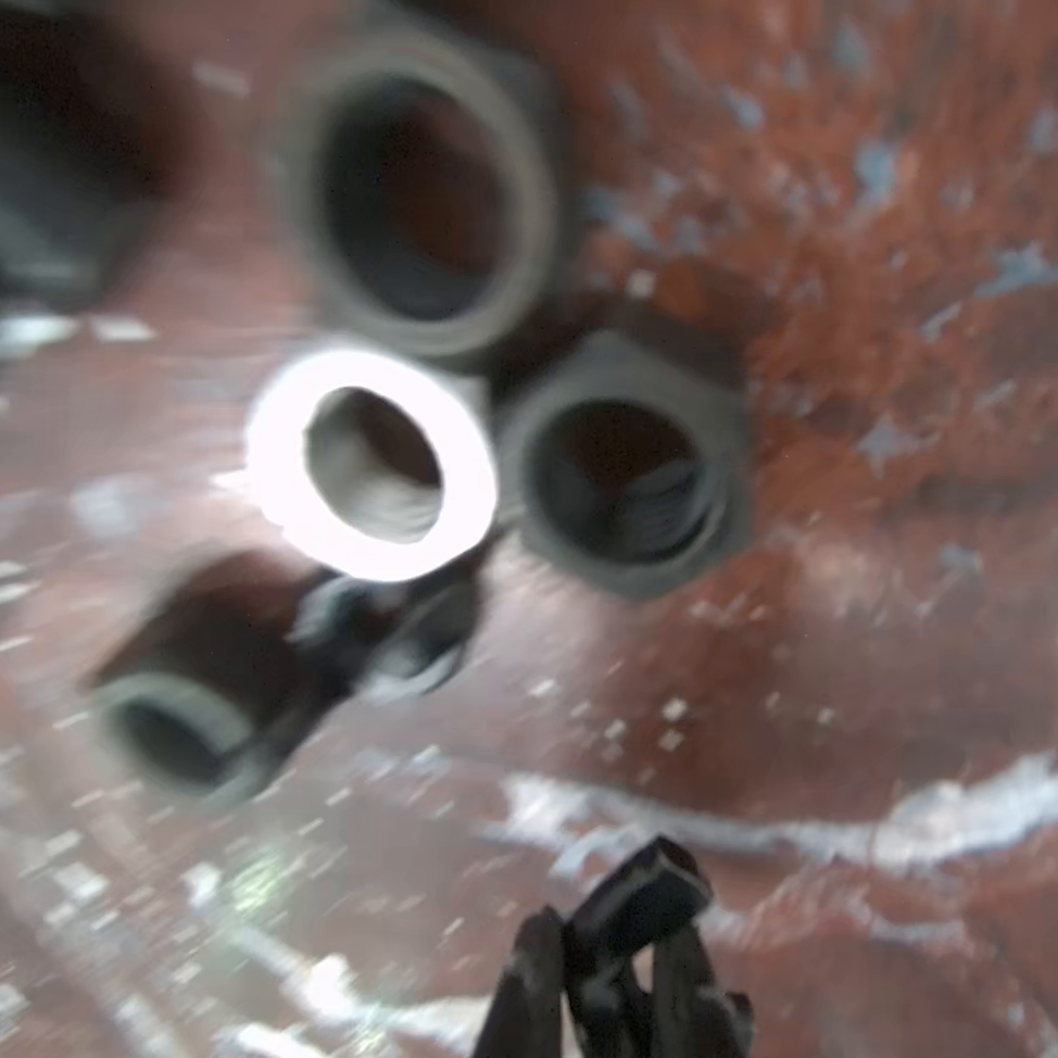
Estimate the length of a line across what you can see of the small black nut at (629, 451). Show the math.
Real size ≈ 2.2 cm
Edges: (498, 457), (749, 447)
Size in pixels = √((749 − 498)² + (457 − 447)²) = 251 px
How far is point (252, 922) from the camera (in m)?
0.14
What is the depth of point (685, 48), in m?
0.06
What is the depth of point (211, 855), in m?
0.13
